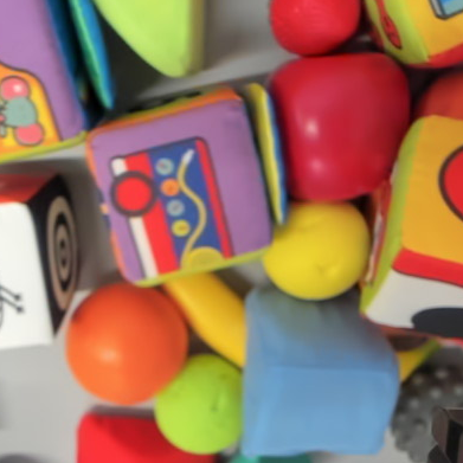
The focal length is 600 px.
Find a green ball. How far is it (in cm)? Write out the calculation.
Position in the image: (198, 409)
Opposite edges: (198, 355), (198, 454)
Span in the image = 454 - 355 = 99 px
True span: about 5.8 cm
Depth = focal length * true span / span in the image = 600 * 5.8 / 99 = 35.2 cm
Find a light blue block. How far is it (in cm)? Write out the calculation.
Position in the image: (322, 379)
Opposite edges: (244, 370), (398, 375)
Span in the image = sqrt((398 - 244)^2 + (375 - 370)^2) = 154 px
True span: about 8.1 cm
Depth = focal length * true span / span in the image = 600 * 8.1 / 154 = 31.6 cm
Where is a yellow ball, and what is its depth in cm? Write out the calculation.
Position in the image: (316, 257)
Opposite edges: (316, 203), (316, 298)
Span in the image = 298 - 203 = 95 px
True span: about 5.3 cm
Depth = focal length * true span / span in the image = 600 * 5.3 / 95 = 33.5 cm
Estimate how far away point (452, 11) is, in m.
0.263
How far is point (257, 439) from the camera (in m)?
0.321
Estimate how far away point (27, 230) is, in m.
0.293
